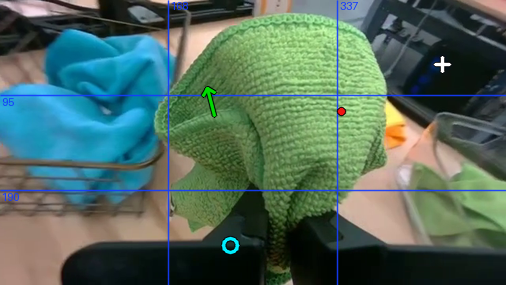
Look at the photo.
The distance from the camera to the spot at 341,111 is 0.08 m.
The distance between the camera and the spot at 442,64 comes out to 2.04 m.
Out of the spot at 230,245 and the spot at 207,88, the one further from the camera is the spot at 207,88.
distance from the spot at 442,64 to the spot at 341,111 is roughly 2.54 m
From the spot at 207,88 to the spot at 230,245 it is 0.07 m.
